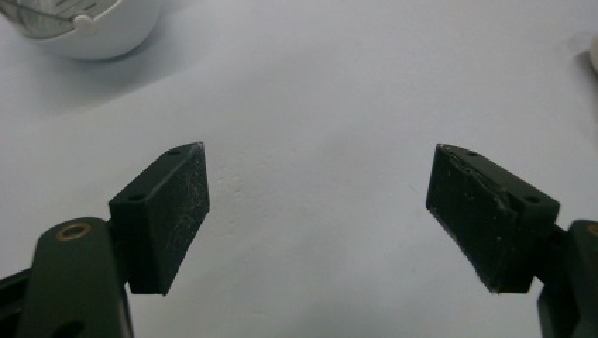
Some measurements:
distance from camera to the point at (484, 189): 7.8 cm.
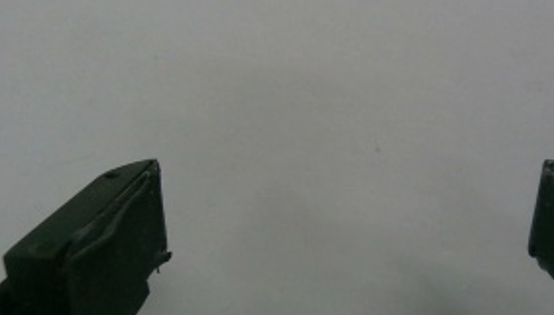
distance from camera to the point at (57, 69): 16.4 cm.
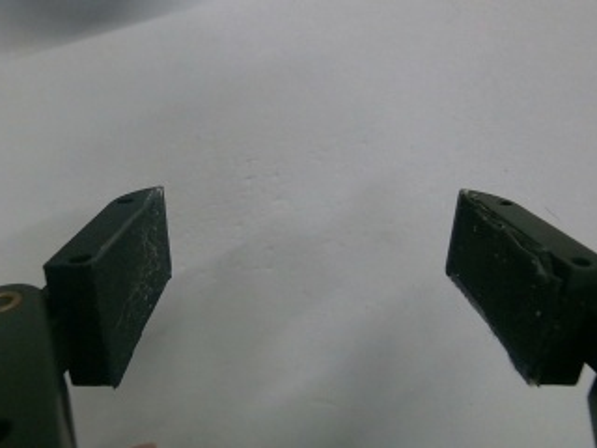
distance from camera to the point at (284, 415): 11.3 cm.
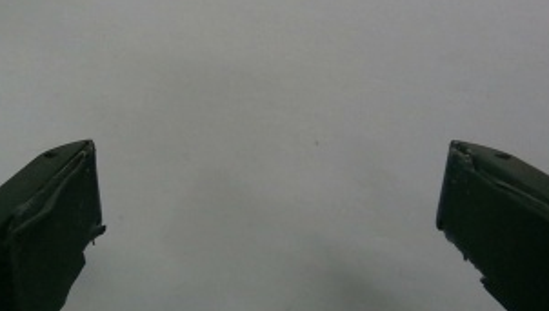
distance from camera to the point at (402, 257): 13.6 cm.
